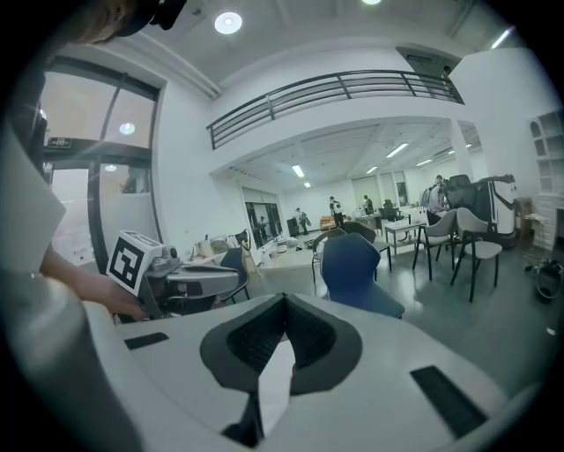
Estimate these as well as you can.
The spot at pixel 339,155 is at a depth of 4.09 meters.
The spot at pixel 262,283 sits 2.68 meters from the camera.
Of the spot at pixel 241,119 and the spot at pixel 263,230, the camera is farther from the spot at pixel 263,230.
